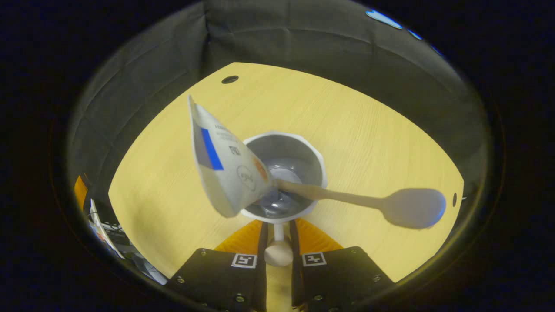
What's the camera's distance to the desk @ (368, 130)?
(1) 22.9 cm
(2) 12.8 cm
(1) 22.9 cm
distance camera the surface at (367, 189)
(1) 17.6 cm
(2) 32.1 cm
(1) 17.6 cm
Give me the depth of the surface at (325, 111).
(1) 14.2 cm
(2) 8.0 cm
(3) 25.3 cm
(3) 25.3 cm
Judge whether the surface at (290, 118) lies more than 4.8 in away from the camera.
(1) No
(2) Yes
(2) Yes
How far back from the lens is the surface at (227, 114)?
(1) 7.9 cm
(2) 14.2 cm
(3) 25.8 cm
(3) 25.8 cm
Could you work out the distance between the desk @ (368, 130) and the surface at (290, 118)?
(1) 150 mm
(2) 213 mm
(1) 150 mm
